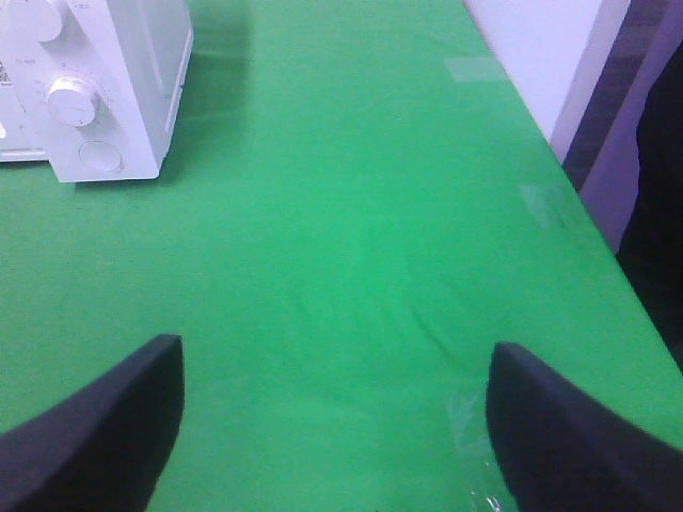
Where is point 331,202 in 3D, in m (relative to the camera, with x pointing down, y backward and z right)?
(-0.033, -0.506, -0.010)

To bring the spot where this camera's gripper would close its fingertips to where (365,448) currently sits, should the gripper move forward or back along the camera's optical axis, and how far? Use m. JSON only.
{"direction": "forward", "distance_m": 0.226}

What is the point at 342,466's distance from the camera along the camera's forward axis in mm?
339

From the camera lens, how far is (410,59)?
689mm

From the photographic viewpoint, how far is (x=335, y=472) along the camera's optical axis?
336 millimetres

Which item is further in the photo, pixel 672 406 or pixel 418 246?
pixel 418 246

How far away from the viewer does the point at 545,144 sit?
570mm

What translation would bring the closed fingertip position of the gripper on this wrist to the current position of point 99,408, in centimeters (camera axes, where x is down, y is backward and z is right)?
(-0.5, 3.8, -3.7)

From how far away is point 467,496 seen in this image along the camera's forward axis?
328 mm

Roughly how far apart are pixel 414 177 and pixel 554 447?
450 mm

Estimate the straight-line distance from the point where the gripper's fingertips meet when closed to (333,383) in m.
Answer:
0.267

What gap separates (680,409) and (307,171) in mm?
364

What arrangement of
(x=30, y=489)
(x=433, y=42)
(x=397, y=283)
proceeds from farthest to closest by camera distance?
(x=433, y=42)
(x=397, y=283)
(x=30, y=489)

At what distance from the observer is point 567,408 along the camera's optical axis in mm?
90

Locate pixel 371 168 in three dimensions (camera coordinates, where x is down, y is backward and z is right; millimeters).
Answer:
(-69, -541, 30)

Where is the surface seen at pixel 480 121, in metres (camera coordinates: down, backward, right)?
(-0.129, -0.598, 0.155)

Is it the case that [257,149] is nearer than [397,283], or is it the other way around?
[397,283]

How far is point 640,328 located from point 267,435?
0.292 metres

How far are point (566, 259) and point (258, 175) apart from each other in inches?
11.61

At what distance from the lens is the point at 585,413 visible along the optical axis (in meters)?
0.089

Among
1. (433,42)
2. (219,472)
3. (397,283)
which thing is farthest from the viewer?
(433,42)

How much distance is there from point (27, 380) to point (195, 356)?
4.50 inches

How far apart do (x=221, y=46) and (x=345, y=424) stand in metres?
0.536

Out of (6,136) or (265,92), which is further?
(265,92)

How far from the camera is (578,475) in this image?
0.278 feet

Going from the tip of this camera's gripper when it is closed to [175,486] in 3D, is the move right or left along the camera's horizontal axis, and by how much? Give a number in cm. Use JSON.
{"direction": "left", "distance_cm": 10.2}

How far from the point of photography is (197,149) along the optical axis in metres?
0.556
